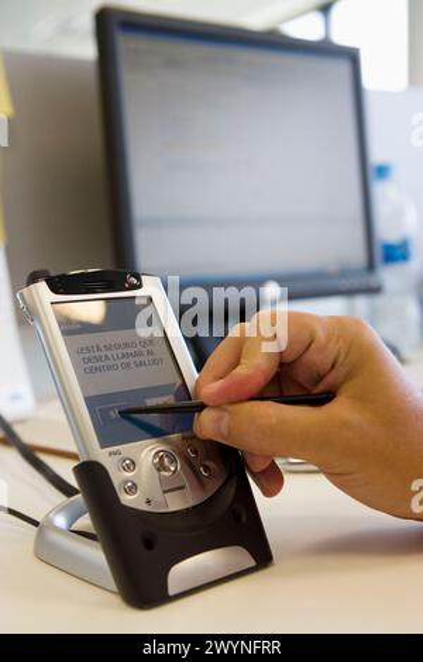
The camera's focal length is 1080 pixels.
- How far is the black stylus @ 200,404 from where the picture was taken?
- From the viewpoint of this photo, the black stylus @ 200,404 is 45.0 cm away.
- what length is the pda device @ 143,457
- Physically, the pda device @ 143,457 is about 13.8 cm in length.
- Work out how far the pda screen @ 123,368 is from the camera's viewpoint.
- The pda screen @ 123,368 sits 46.3 cm from the camera.
